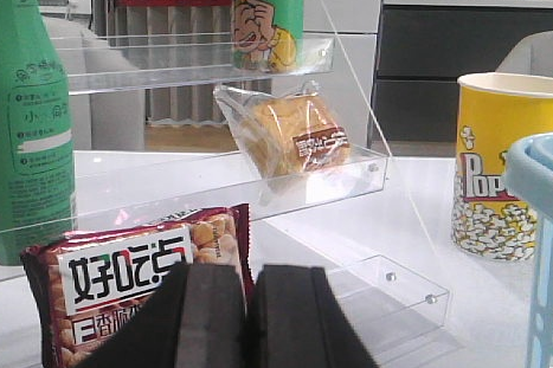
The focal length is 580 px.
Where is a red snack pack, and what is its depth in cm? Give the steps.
Pixel: (91, 279)
Edges: (40, 313), (248, 233)
Span in pixels = √((248 − 40)² + (313 − 233)²) = 223 px
Real span ≈ 13.8 cm
Distance = focal length × real span / span in pixels = 580 × 13.8 / 223 = 35.9 cm
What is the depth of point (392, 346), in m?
0.463
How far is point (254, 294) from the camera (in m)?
0.108
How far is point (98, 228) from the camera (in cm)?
36.0
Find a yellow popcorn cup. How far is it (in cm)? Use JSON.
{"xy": [505, 108], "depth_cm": 54.6}
